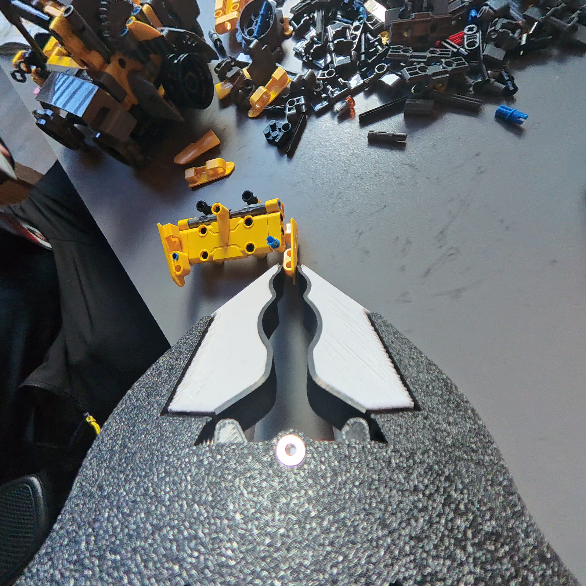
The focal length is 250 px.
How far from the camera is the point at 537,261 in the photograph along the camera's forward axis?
12.2cm

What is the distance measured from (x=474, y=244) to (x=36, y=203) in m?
0.582

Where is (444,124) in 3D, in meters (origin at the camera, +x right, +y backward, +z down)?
(0.093, -0.151, -0.104)

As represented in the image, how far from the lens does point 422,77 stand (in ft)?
0.470

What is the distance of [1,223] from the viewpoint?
287mm

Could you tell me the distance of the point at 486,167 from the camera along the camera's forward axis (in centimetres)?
13.8

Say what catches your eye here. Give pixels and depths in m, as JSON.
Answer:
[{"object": "grey table", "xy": [444, 253], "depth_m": 0.134}, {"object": "black pin", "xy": [387, 136], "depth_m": 0.154}, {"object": "blue pin", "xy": [510, 114], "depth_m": 0.136}, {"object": "vehicle model", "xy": [120, 63], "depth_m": 0.167}, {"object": "small yellow sub-assembly", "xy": [222, 241], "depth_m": 0.152}]

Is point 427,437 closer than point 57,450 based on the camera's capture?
Yes

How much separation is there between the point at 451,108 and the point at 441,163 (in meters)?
0.039

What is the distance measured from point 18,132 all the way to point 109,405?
2515mm

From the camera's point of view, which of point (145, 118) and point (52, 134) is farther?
point (52, 134)

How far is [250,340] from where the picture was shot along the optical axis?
0.276 ft

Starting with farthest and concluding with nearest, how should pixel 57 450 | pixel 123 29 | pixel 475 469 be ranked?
pixel 57 450, pixel 123 29, pixel 475 469

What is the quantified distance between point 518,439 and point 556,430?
15 mm

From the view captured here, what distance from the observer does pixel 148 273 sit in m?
0.187

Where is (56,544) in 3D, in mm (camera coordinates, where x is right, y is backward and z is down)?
(-41, -42, 43)

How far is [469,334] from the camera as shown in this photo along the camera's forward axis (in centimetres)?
12.3

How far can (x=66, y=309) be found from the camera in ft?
0.964
